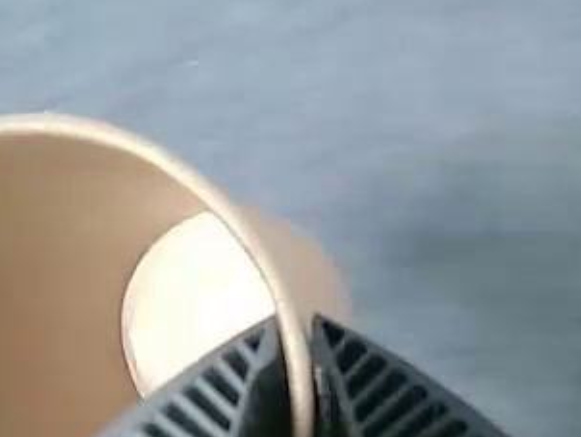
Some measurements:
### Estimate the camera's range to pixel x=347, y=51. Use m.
About 0.407 m

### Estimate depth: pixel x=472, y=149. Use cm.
About 37.9 cm

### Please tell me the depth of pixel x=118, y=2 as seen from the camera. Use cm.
About 43.9 cm

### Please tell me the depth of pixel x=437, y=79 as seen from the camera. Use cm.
About 39.4 cm

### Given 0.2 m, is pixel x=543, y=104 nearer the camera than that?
No

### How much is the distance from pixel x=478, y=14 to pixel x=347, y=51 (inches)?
About 2.5 in

